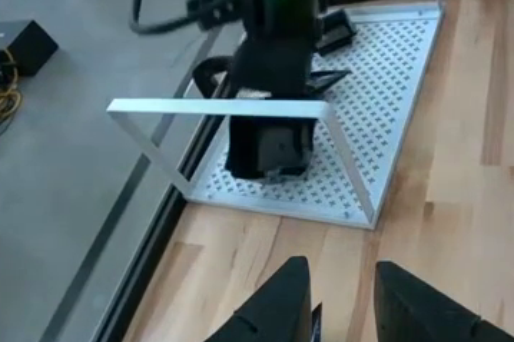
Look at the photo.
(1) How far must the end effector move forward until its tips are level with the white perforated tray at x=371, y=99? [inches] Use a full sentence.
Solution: Ignoring sideways offset, the white perforated tray at x=371, y=99 is ahead of the fingertips along the gripper's pointing direction by 17.2 in.
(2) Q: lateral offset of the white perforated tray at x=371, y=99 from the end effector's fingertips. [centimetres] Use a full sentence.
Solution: The sideways correction needed to align the end effector with the white perforated tray at x=371, y=99 is 6.6 cm right.
